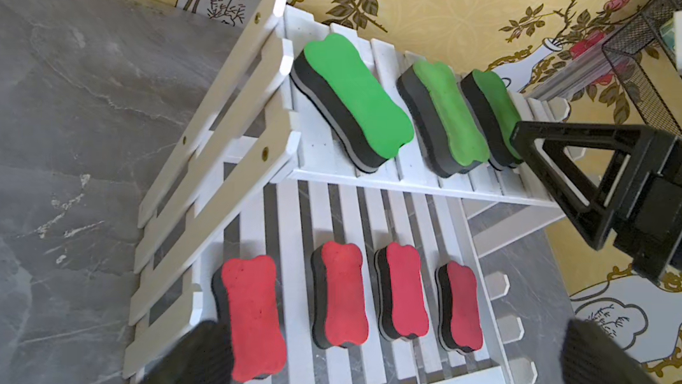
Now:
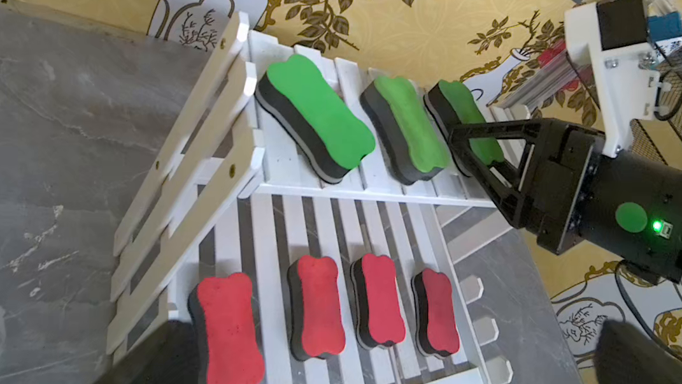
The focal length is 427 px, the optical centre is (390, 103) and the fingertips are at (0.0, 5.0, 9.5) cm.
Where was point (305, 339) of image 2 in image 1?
[328, 327]
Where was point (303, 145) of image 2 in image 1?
[339, 129]
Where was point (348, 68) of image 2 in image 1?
[384, 50]
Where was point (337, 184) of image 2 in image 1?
[373, 173]
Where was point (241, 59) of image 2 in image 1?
[276, 36]
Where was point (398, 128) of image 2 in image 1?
[437, 116]
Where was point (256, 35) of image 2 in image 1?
[292, 11]
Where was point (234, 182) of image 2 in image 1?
[267, 165]
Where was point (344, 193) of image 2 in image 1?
[379, 183]
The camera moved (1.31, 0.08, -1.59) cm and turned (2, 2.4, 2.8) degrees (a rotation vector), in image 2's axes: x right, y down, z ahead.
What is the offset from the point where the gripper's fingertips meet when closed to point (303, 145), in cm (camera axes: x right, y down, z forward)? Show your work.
Same point in image 1: (339, 129)
Lens distortion: small
With the camera's turn undone = (339, 129) rotated by (-2, -2.4, -2.8) degrees = (322, 147)
Parallax in x = 322 − 303 = 19 px
Pixels from centre = 322 − 390 = -68 px
Depth = (focal length × move right − pixels from centre × move ahead) ÷ parallax = (427 × 1.31 − (-68) × (-1.59)) ÷ 19 = (559.37 − 108.12) ÷ 19 = 451.25 ÷ 19 = 23.8 cm
Right of the camera = (x − centre x) × depth ÷ focal length = (303 − 390) × 23.8 ÷ 427 = -4.8 cm
Down from the camera = (y − centre y) × depth ÷ focal length = (145 − 103) × 23.8 ÷ 427 = 2.3 cm
Offset = (right, down, depth) − fingertips = (-4.8, 2.3, 23.8) − (0.0, 5.0, 9.5) = (-4.8, -2.7, 14.3) cm
Is that point where the fingertips would close? no
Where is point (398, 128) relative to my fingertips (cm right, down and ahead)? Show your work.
Same point in image 1: (437, 116)
Lens distortion: small
With the camera's turn undone = (437, 116) rotated by (-2, -2.4, -2.8) degrees = (420, 129)
Parallax in x = 420 − 398 = 22 px
Pixels from centre = 420 − 390 = 30 px
Depth = (focal length × move right − pixels from centre × move ahead) ÷ parallax = (427 × 1.31 − 30 × (-1.59)) ÷ 22 = (559.37 − (-47.7)) ÷ 22 = 607.07 ÷ 22 = 27.6 cm
Right of the camera = (x − centre x) × depth ÷ focal length = (398 − 390) × 27.6 ÷ 427 = 0.5 cm
Down from the camera = (y − centre y) × depth ÷ focal length = (128 − 103) × 27.6 ÷ 427 = 1.6 cm
Offset = (right, down, depth) − fingertips = (0.5, 1.6, 27.6) − (0.0, 5.0, 9.5) = (0.5, -3.4, 18.1) cm
Is that point where the fingertips would close? no
